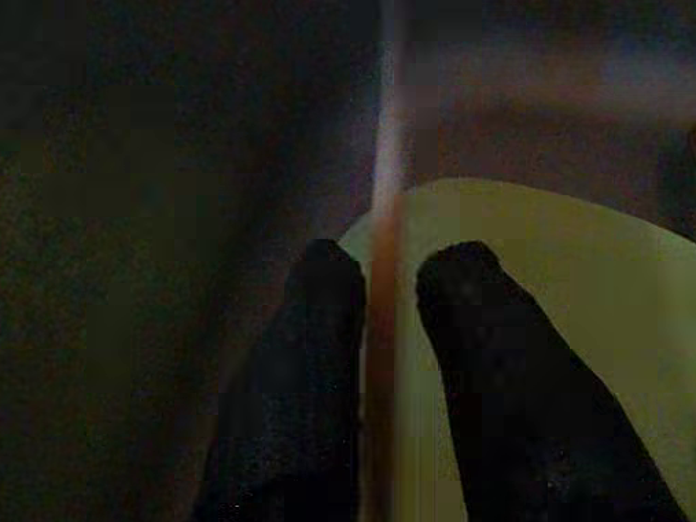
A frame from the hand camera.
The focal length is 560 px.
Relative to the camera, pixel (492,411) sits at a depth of 2.6 in.
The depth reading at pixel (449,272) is 3.5 in.
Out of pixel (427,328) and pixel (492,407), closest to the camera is pixel (492,407).
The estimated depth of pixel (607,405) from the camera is 2.6 in.
